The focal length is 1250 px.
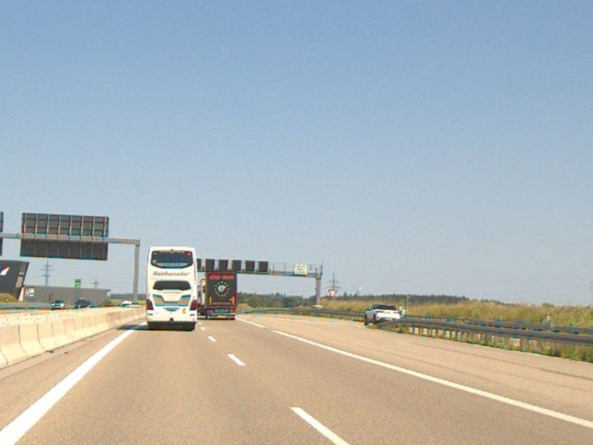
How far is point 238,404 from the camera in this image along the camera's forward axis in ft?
59.6

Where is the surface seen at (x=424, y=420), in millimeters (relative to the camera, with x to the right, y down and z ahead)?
(1652, 2452, 16295)

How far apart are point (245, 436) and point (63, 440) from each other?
2076 mm

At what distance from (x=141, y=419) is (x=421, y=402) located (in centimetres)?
532

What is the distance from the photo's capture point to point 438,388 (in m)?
22.2

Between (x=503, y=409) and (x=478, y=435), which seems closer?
(x=478, y=435)

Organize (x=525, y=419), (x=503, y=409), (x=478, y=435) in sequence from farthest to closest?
(x=503, y=409), (x=525, y=419), (x=478, y=435)

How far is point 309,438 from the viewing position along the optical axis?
45.6 ft

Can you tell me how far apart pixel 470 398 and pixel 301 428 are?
5.87 m

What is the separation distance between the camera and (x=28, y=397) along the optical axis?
60.9ft

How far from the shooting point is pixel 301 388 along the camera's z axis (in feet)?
71.9

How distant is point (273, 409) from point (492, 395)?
495cm

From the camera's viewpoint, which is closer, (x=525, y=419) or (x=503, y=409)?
(x=525, y=419)

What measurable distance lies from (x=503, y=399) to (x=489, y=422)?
164 inches

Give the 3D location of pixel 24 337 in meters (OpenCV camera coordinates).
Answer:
(-6.92, 2.79, 31.21)

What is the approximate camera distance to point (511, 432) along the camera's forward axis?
587 inches

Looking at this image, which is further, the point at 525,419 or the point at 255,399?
the point at 255,399

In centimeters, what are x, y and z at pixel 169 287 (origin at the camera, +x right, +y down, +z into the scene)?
(-620, 302, 6038)

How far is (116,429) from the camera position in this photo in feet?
47.3

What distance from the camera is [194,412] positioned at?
16.8 metres

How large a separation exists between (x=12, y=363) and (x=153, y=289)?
32.6 metres

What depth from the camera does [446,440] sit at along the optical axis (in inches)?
549

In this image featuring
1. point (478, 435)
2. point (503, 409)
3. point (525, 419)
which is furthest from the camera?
point (503, 409)
